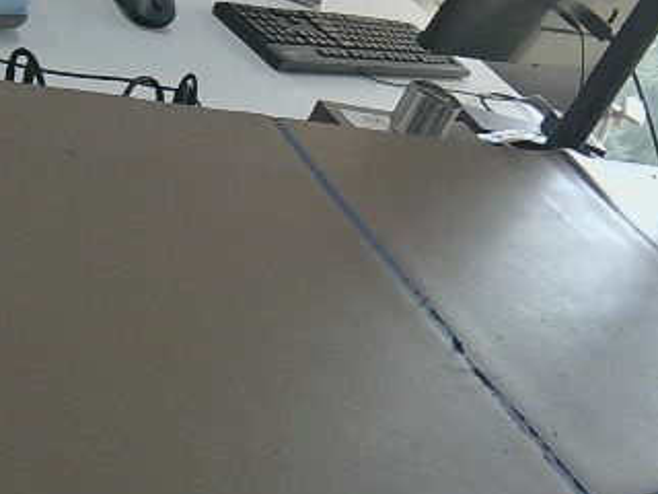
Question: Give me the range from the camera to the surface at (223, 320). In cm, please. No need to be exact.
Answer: 54 cm, roughly.

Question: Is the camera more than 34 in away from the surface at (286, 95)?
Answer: Yes

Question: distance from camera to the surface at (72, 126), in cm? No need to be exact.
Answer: It's roughly 63 cm from the lens.

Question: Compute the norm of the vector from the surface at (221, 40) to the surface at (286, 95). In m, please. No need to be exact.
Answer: Looks like 0.12 m.

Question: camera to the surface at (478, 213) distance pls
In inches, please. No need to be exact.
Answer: Roughly 33 in from the viewpoint.

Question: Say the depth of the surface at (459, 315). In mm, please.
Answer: Depth: 676 mm.

